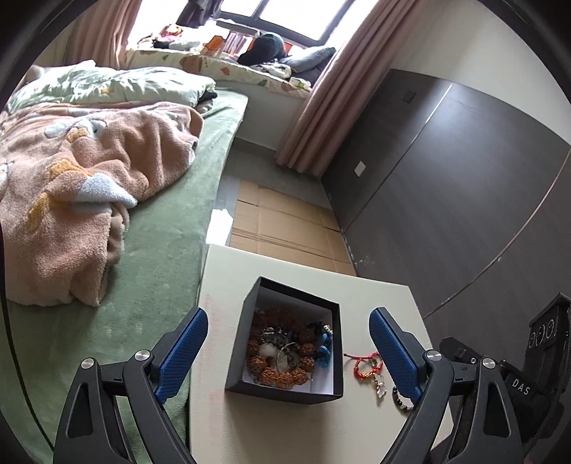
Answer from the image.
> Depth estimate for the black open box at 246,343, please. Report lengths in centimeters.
17.3 centimeters
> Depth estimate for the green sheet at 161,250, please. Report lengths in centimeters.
25.6 centimeters
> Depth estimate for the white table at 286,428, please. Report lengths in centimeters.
17.5 centimeters
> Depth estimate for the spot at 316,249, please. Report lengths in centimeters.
116.1 centimeters
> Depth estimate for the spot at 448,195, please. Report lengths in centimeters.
70.6 centimeters
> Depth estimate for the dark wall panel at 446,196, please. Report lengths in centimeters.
71.6 centimeters
